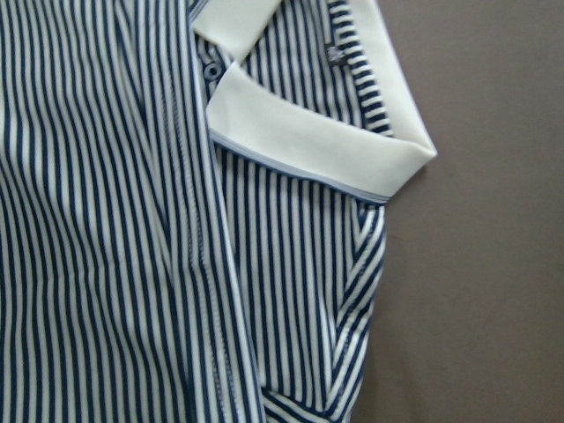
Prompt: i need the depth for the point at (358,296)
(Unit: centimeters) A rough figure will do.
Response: Somewhere near 21 cm.

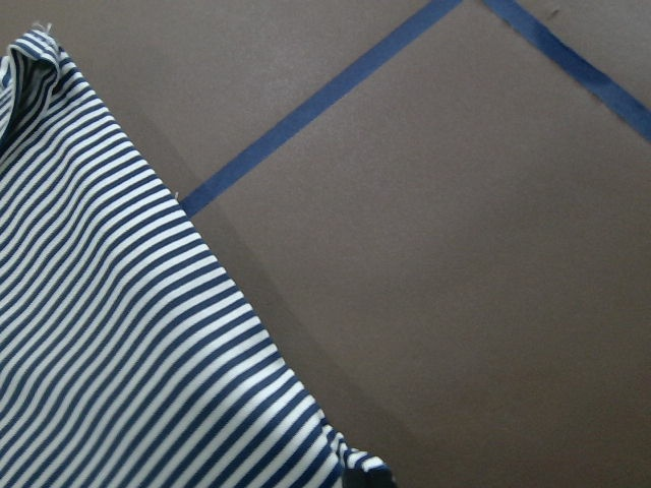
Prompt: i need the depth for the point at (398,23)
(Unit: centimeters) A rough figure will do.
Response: Somewhere near 22 cm.

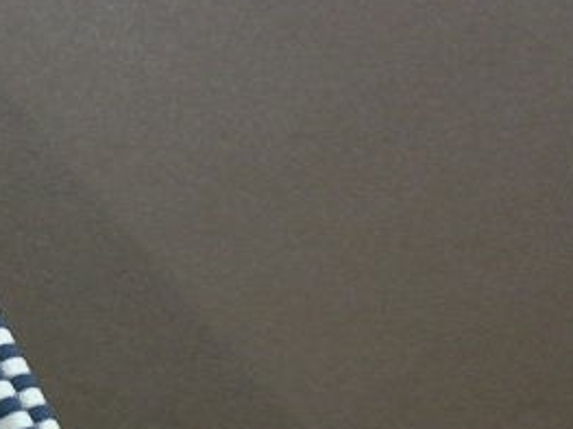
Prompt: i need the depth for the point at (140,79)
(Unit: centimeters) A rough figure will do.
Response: Somewhere near 22 cm.

